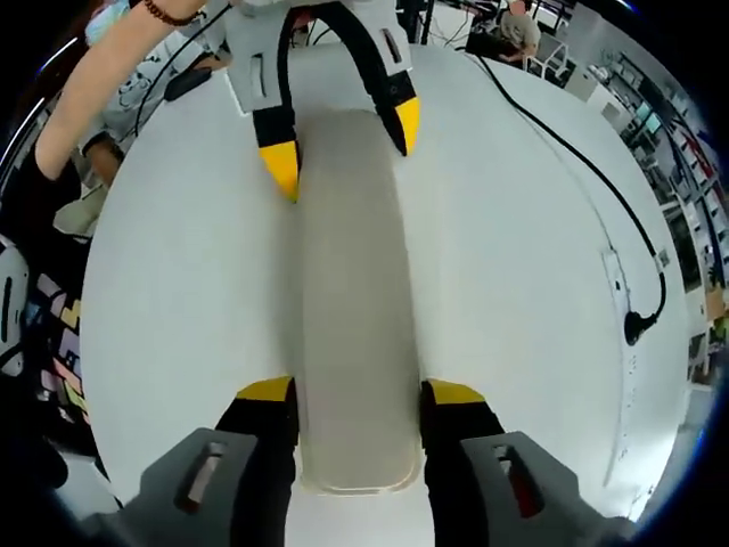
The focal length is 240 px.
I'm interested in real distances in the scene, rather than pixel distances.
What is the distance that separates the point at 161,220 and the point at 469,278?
248mm

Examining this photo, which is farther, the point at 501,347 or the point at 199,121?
the point at 199,121

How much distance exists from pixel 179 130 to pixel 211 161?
12.0cm

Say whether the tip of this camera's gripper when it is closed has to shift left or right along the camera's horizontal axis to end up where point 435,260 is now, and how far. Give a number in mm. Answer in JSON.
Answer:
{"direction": "right", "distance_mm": 35}

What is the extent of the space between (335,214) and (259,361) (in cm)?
9.3

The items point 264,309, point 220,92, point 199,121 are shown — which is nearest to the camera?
point 264,309

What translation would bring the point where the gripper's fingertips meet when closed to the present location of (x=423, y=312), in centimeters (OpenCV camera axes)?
(2.4, -3.3, 0.6)

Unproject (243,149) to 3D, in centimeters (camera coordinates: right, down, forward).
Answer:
(-10.4, -10.9, 17.5)

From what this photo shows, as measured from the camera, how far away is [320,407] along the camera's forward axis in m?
0.09

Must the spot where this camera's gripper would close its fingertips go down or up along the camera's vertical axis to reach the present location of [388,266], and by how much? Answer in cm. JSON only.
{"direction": "up", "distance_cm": 5.9}

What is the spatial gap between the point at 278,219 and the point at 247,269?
39mm

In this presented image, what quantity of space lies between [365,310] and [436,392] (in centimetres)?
4.9

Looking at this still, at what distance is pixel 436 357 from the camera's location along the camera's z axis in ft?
0.41

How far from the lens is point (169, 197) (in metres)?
0.16

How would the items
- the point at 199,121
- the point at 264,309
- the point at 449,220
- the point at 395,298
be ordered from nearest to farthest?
the point at 395,298 → the point at 264,309 → the point at 449,220 → the point at 199,121

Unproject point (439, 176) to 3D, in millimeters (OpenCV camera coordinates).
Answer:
(59, -74, 166)

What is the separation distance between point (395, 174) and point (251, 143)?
0.13m

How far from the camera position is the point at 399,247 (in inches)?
4.70

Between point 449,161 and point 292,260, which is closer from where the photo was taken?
point 292,260

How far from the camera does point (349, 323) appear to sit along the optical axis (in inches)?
4.10

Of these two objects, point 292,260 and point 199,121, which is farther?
point 199,121

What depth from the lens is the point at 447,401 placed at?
3.22 inches

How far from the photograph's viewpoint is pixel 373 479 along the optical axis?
72mm

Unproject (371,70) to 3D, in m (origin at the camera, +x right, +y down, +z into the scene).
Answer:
(0.007, -0.122, 0.107)

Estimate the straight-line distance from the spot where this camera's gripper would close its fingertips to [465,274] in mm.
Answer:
78

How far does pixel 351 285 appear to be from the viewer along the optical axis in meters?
0.11

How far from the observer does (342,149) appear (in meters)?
0.14
